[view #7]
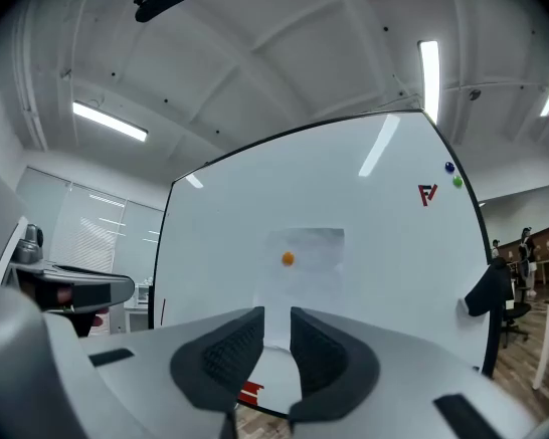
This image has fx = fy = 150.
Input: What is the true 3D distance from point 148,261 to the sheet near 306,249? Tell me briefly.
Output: I'd say 341 centimetres.
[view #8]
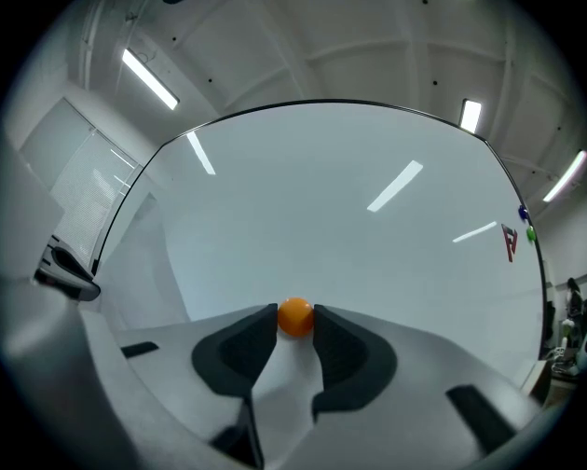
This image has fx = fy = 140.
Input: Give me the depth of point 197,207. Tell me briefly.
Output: 19 centimetres, roughly.
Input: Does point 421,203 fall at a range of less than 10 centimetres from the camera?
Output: no
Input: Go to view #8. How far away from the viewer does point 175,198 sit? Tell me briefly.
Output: Its depth is about 22 centimetres.
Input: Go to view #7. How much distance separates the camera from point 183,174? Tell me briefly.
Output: I'd estimate 349 centimetres.
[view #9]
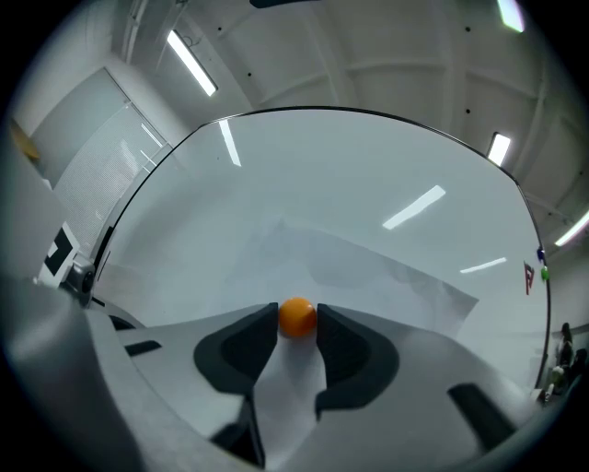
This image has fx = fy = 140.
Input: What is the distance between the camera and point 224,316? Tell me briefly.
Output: That's 12 centimetres.
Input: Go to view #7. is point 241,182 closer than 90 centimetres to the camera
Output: yes
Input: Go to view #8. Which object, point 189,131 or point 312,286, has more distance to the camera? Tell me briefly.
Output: Point 189,131 is the more distant one.
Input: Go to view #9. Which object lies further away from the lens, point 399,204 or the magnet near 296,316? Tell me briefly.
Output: Farther: point 399,204
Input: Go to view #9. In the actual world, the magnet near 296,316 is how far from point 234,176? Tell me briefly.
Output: My estimate is 22 centimetres.
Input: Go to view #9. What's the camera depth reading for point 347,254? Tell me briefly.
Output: Approximately 12 centimetres.
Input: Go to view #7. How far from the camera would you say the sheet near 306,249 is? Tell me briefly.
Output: Roughly 36 centimetres.
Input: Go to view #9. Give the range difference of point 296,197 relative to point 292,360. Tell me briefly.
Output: By about 7 centimetres.
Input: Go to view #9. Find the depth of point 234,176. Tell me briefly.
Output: That's 20 centimetres.
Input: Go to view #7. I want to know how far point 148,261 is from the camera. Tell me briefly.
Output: The camera is 244 centimetres from point 148,261.
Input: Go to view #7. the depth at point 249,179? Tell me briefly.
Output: Point 249,179 sits about 53 centimetres away.
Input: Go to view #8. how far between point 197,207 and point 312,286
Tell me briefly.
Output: Around 20 centimetres.
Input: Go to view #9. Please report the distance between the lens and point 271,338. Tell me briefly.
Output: Close to 9 centimetres.
